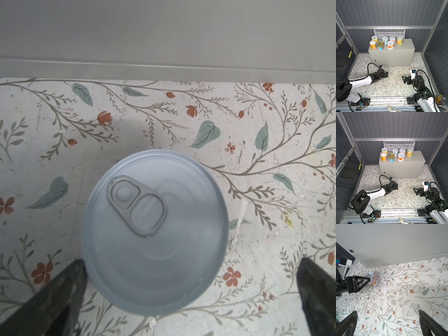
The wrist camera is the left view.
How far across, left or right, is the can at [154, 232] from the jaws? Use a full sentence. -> Centering the tool tip on the can at [154, 232] calls for a sideways translation of 18 mm left.
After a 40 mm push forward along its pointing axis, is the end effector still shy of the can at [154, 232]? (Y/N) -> N.
